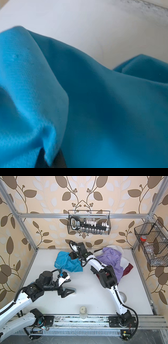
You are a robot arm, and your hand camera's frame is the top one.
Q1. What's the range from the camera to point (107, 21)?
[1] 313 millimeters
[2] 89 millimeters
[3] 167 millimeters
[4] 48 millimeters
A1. [1] 313 millimeters

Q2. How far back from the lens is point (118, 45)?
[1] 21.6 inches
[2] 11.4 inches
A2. [2] 11.4 inches

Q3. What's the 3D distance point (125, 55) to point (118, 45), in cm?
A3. 2.1 centimeters

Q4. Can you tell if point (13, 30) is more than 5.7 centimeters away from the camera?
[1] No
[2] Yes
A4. [2] Yes

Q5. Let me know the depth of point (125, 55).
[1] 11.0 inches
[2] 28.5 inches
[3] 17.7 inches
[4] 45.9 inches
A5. [1] 11.0 inches

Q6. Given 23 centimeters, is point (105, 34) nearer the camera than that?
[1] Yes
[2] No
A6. [2] No

